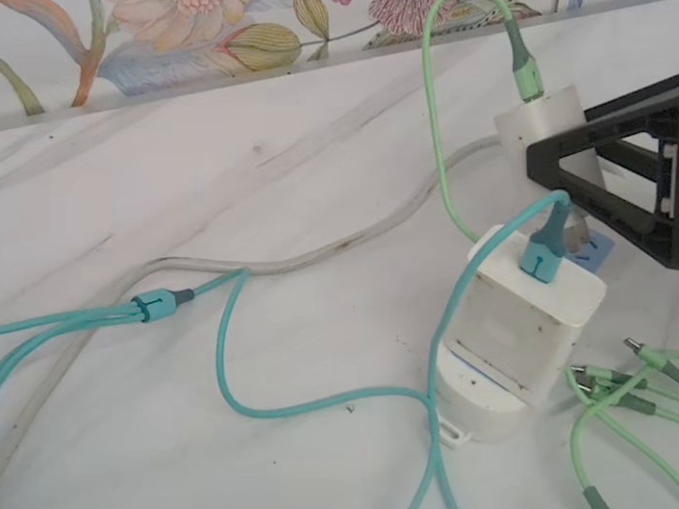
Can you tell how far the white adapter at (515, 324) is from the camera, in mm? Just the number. 272
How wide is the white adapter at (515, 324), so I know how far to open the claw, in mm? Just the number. 50
